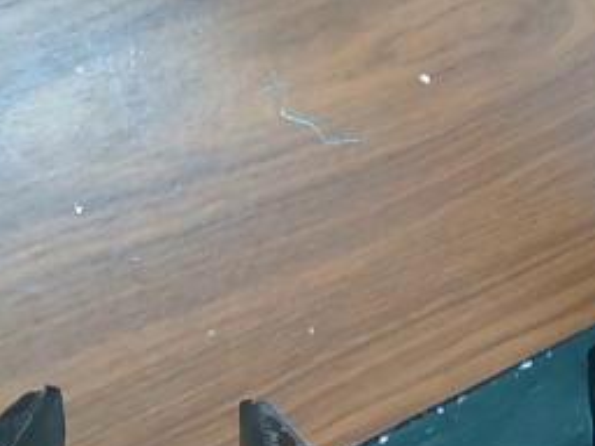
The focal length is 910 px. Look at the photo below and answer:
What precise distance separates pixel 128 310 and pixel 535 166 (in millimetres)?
205

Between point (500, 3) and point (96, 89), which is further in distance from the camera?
point (500, 3)

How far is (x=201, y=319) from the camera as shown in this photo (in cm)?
34.5

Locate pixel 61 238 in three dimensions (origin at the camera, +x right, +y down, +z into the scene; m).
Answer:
(-0.080, 0.005, 0.301)

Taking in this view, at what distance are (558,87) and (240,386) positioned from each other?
195mm

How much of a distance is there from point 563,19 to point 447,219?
0.098 m

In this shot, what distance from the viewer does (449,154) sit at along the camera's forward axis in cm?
39.3

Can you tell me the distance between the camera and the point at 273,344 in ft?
1.216

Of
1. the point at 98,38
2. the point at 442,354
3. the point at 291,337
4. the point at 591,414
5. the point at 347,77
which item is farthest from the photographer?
the point at 591,414

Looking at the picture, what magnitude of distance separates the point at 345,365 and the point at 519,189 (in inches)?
4.50

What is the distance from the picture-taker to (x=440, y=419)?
44.4 centimetres

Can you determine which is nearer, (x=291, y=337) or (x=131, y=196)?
(x=131, y=196)

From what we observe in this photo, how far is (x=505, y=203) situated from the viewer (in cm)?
42.4

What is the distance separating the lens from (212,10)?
0.308 m

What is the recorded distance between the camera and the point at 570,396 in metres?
0.496

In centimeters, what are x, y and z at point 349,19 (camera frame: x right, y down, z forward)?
(1.9, -7.5, 34.2)

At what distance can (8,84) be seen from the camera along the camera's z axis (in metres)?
0.275

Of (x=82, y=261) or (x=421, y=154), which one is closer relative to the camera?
(x=82, y=261)

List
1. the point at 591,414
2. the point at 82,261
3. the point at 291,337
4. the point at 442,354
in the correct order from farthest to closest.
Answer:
1. the point at 591,414
2. the point at 442,354
3. the point at 291,337
4. the point at 82,261

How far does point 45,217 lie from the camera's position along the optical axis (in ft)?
0.970

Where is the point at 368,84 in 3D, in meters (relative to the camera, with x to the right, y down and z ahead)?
(0.026, -0.053, 0.356)

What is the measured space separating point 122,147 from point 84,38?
0.039 metres
